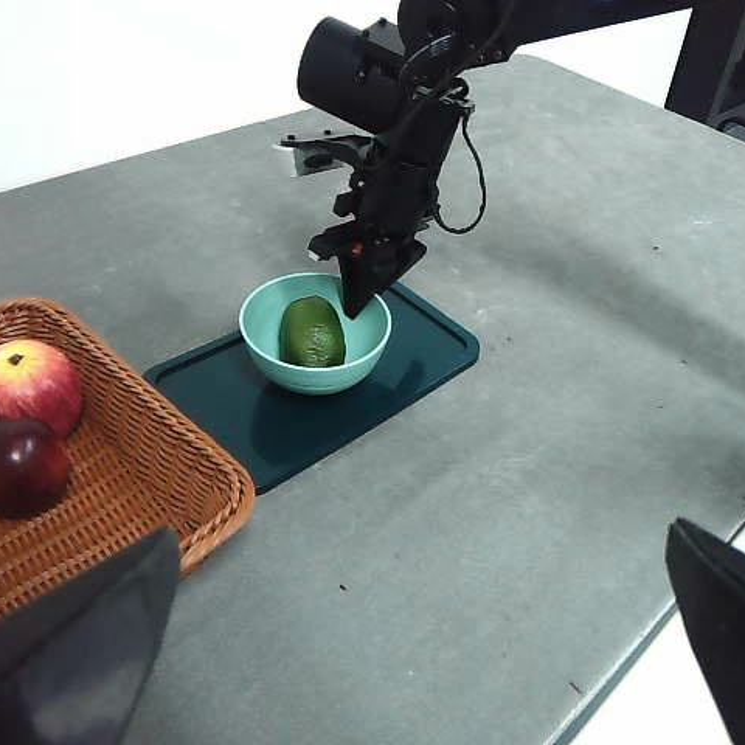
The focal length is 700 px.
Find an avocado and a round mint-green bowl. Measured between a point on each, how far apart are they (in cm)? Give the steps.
Avocado: at (312, 340), depth ≈ 57.5 cm
Round mint-green bowl: at (368, 332), depth ≈ 60.9 cm
Difference in the image plane ≈ 4.4 cm
Depth difference = 60.9 − 57.5 = 3.4 cm
Total distance = √(difference in the image plane² + depth difference²) = √(4.4² + 3.4²) = 5.6 cm
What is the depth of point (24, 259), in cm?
69.9
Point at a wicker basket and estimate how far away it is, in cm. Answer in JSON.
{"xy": [151, 472], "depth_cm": 49.6}
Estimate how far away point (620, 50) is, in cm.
145.9
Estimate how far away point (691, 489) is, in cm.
55.4
